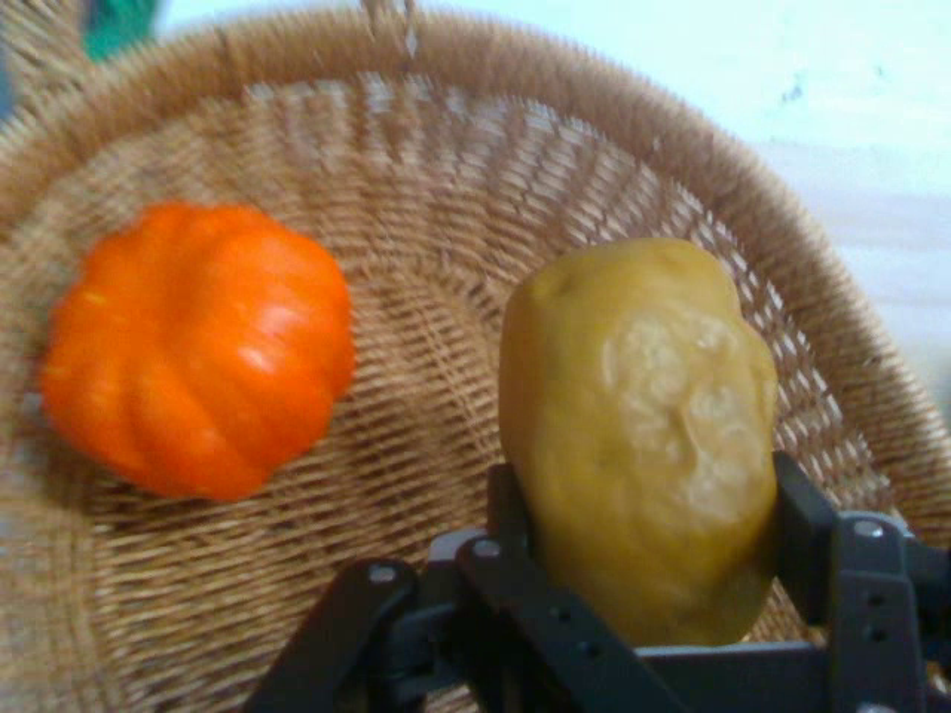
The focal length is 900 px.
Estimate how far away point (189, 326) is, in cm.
22.9
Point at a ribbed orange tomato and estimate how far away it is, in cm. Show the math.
Pixel: (199, 360)
Opposite edges: (131, 482), (271, 218)
Span in pixels = √((271 − 131)² + (482 − 218)²) = 299 px
Physical span ≈ 8.0 cm
Depth = focal length × physical span / span in pixels = 900 × 8.0 / 299 = 24.1 cm
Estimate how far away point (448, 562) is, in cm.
14.3
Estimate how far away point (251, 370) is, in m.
0.23
